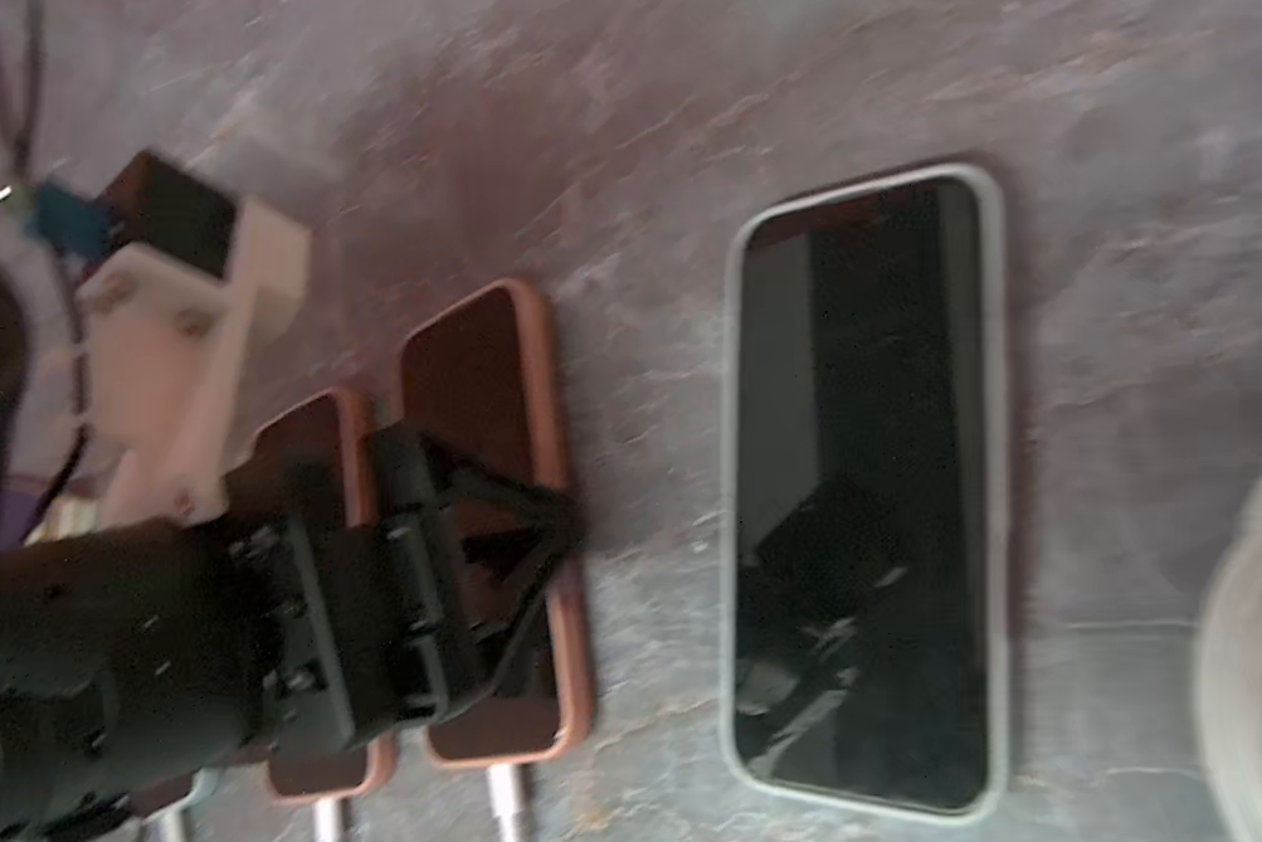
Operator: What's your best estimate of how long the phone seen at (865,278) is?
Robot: I make the phone seen at (865,278) about 6.0 inches.
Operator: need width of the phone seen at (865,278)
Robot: Around 3.0 inches, I'd say.
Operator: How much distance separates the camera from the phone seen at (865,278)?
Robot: I'd estimate 9.0 inches.
